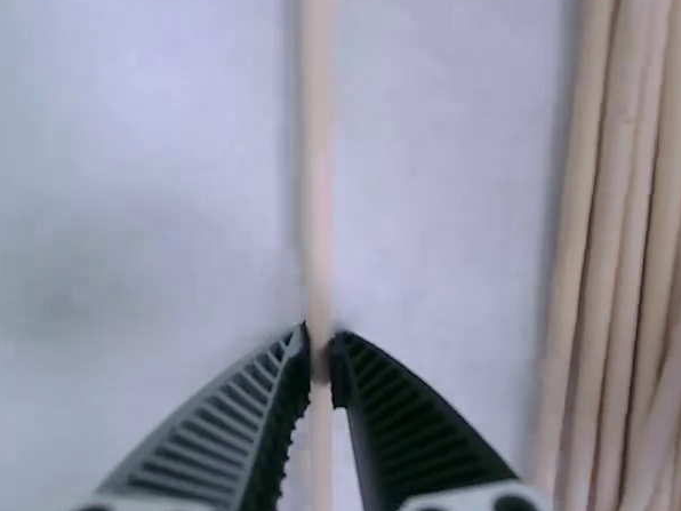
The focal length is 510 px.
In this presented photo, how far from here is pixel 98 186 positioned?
0.401 feet

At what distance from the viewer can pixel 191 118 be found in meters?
0.12

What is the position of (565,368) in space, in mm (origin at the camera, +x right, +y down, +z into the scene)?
(59, 29, 135)

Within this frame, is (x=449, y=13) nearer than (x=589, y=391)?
Yes

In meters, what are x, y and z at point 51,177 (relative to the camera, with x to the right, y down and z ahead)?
(-0.067, -0.018, 0.122)

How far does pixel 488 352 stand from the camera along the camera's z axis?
13.5cm

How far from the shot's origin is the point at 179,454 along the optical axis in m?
0.09

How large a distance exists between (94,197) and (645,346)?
14.1cm

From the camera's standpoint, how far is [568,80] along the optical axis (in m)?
0.11

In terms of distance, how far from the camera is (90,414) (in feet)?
0.48

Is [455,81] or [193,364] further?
[193,364]

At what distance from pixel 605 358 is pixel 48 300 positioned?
144mm

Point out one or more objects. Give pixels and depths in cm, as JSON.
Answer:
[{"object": "single chopstick", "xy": [317, 146], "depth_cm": 11.8}]

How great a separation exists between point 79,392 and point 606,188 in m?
0.14

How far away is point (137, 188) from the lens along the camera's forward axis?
0.12 meters

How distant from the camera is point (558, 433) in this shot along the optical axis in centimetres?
14.3

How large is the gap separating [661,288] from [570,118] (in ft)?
0.16
